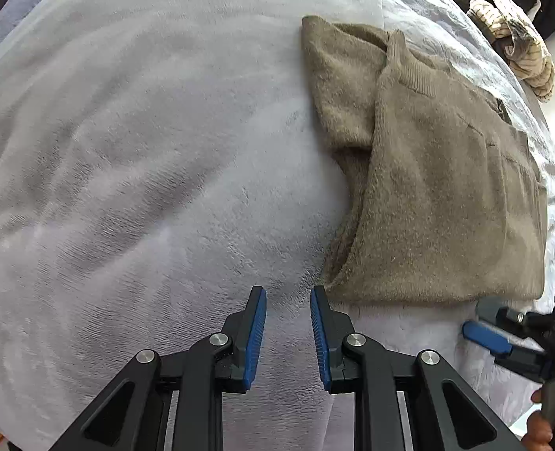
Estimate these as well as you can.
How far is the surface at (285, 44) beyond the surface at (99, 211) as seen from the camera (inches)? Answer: 1.9 inches.
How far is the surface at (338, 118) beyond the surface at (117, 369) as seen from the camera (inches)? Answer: 1.9 inches.
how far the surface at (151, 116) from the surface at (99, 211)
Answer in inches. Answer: 2.6 inches.
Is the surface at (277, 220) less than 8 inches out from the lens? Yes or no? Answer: Yes.
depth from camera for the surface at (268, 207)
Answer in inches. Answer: 5.4 inches.
